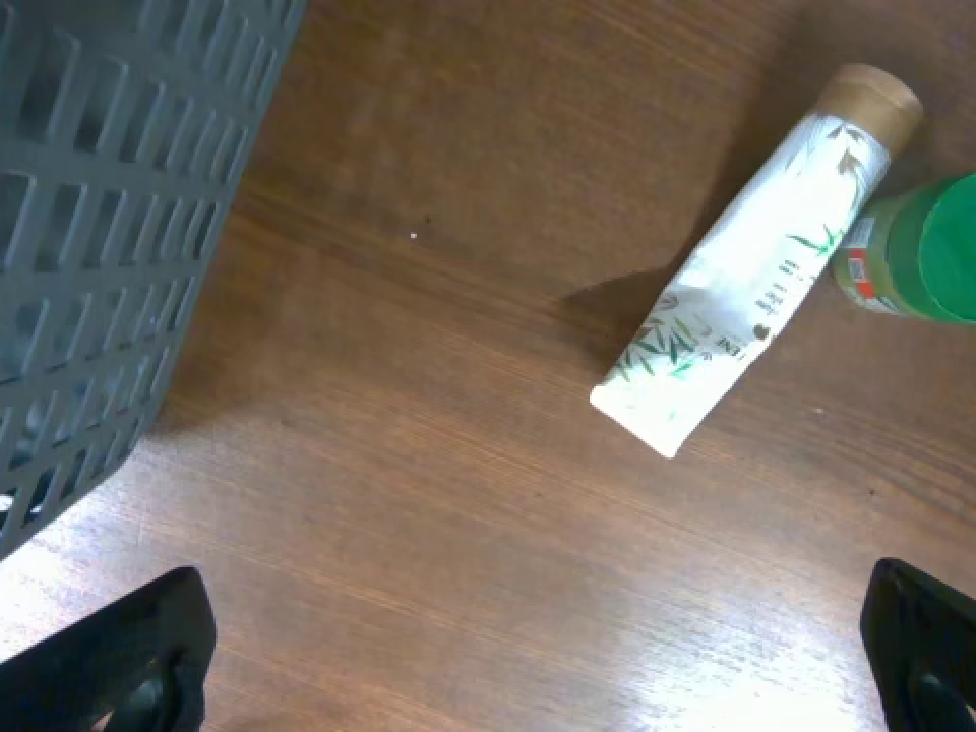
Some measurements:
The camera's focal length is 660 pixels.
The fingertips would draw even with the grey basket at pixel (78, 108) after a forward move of 11.9 cm.
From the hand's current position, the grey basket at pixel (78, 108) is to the left.
